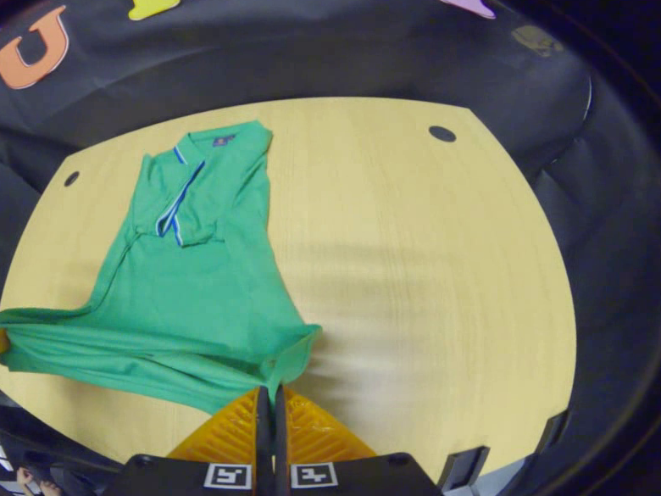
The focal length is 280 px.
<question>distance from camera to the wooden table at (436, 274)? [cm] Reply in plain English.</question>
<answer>The wooden table at (436, 274) sits 31.2 cm from the camera.</answer>
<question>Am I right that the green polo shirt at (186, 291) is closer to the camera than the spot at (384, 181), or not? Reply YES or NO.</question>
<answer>YES</answer>
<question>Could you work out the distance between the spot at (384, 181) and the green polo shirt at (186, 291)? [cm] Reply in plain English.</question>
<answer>Straight-line distance, the spot at (384, 181) to the green polo shirt at (186, 291): 31.4 cm.</answer>
